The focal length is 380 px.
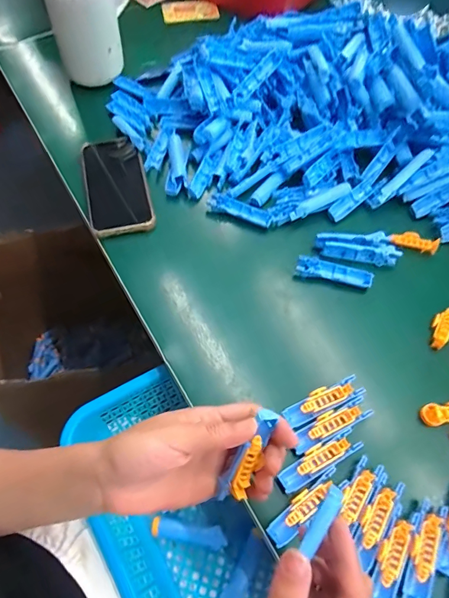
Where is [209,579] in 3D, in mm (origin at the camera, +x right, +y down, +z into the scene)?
(-15, 293, 356)

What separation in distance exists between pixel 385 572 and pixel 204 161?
46.3 centimetres

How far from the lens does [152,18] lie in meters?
0.73

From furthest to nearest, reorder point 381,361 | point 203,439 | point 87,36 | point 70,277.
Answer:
point 70,277 > point 87,36 > point 381,361 > point 203,439

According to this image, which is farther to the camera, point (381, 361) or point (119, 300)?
point (119, 300)

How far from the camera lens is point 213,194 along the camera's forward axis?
49.0cm

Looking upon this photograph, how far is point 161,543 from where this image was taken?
1.214ft

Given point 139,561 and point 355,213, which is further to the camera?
point 355,213

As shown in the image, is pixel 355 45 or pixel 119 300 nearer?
pixel 355 45

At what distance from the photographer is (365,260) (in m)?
0.44

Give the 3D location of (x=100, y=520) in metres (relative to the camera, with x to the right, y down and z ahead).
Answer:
(-0.119, 0.214, 0.329)

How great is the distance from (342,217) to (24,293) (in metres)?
0.87

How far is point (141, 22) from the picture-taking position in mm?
731

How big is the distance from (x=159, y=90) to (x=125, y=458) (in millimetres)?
519

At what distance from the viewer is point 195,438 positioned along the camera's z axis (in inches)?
9.02

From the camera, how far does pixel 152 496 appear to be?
24.5 centimetres

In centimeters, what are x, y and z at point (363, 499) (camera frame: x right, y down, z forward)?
(11.0, 16.2, 29.5)

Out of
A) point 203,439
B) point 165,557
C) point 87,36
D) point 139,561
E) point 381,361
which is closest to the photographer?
point 203,439

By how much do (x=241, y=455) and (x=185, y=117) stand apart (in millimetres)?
454

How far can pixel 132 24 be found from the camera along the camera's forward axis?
72.7 centimetres

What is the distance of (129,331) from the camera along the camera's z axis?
1.06 meters

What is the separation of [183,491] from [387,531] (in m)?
0.16

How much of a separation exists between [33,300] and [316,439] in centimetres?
94.8
